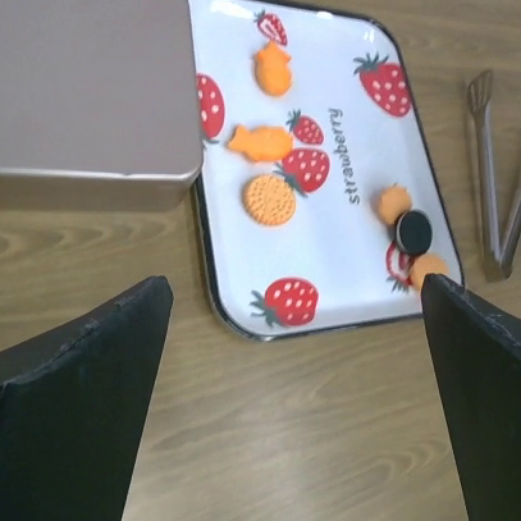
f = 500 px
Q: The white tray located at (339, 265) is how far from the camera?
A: Close to 46.8 cm.
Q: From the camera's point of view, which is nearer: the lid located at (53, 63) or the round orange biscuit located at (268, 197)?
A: It looks like the lid is nearer.
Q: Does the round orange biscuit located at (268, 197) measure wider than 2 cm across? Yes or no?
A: Yes.
